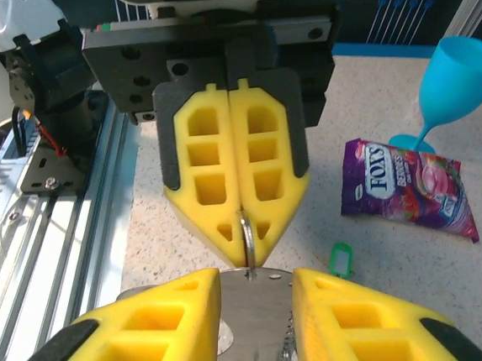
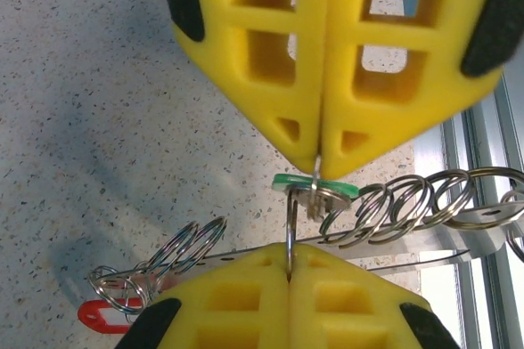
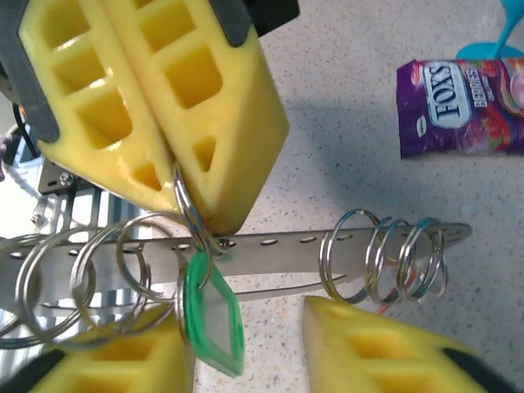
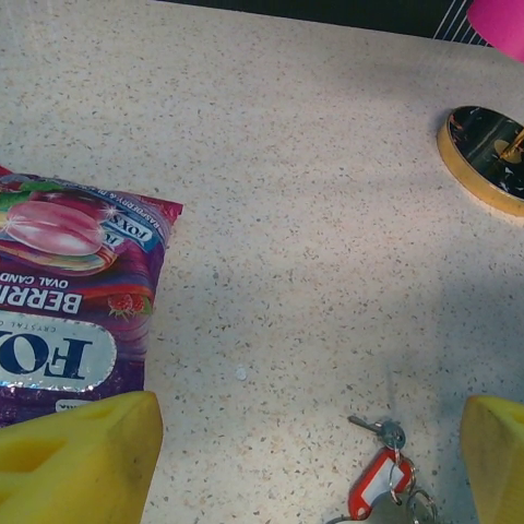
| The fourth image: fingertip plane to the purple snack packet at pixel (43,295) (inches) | 4.6 |
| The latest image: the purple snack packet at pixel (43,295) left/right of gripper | left |
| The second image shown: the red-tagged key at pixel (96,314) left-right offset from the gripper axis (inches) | left 3.6 |
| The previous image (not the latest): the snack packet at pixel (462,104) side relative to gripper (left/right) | right |
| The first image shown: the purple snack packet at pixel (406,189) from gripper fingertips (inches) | 14.5 |
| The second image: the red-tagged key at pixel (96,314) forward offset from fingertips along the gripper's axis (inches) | 1.5 |
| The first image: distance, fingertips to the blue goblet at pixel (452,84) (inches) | 15.2 |
